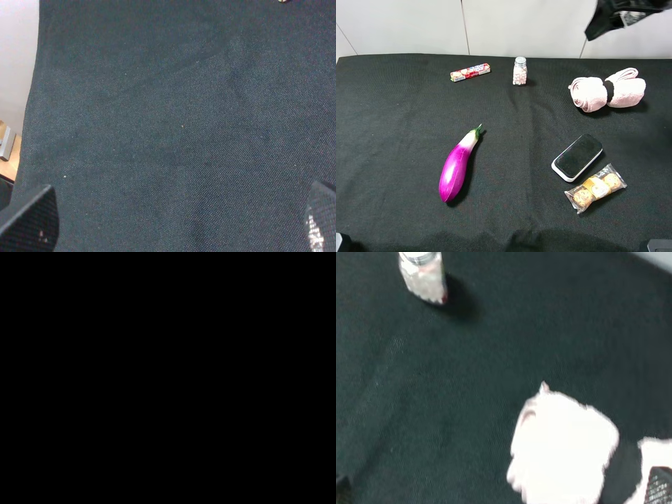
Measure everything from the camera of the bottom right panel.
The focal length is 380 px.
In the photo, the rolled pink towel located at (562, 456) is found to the right of the gripper.
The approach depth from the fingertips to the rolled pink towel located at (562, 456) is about 15.7 centimeters.
